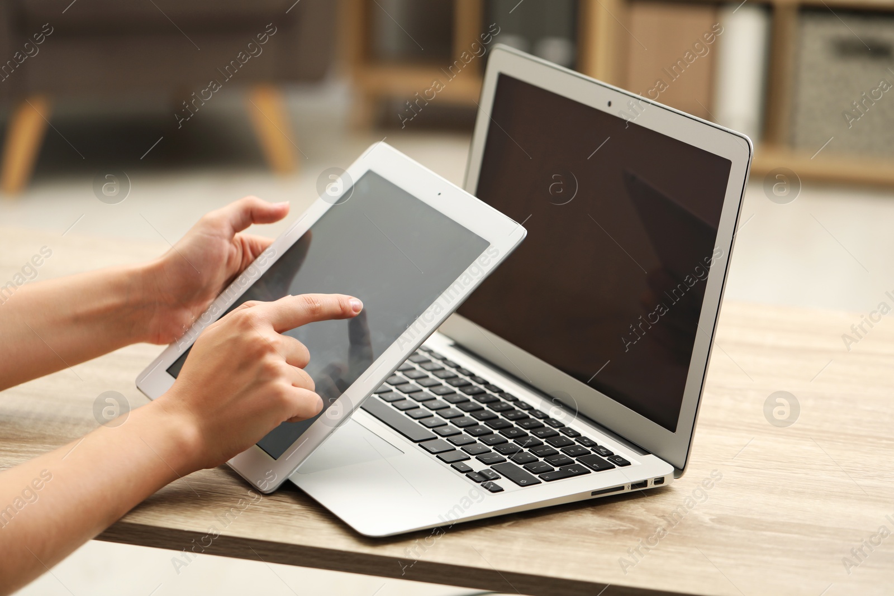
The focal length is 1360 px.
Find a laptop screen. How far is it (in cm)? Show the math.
Pixel: (600, 246)
Opposite edges: (546, 90), (661, 425)
Span in the image = √((661 − 546)² + (425 − 90)²) = 354 px
Real span ≈ 22.9 cm
Distance from the camera = focal length × real span / span in the image = 1360 × 22.9 / 354 = 88.0 cm
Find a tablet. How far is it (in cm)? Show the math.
Pixel: (370, 263)
Opposite edges: (231, 464), (459, 187)
Span in the image = √((459 − 231)² + (464 − 187)²) = 359 px
Real span ≈ 22.6 cm
Distance from the camera = focal length × real span / span in the image = 1360 × 22.6 / 359 = 85.6 cm
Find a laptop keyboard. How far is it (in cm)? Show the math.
Pixel: (482, 427)
Opposite edges: (380, 387), (627, 465)
Span in the image = √((627 − 380)² + (465 − 387)²) = 259 px
Real span ≈ 16.5 cm
Distance from the camera = focal length × real span / span in the image = 1360 × 16.5 / 259 = 86.6 cm
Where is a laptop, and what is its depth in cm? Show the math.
Pixel: (558, 317)
Opposite edges: (422, 528), (676, 110)
Span in the image = √((676 − 422)² + (528 − 110)²) = 489 px
Real span ≈ 31.1 cm
Distance from the camera = focal length × real span / span in the image = 1360 × 31.1 / 489 = 86.5 cm
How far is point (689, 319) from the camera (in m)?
0.822
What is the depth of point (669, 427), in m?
0.833
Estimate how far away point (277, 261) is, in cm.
91.2
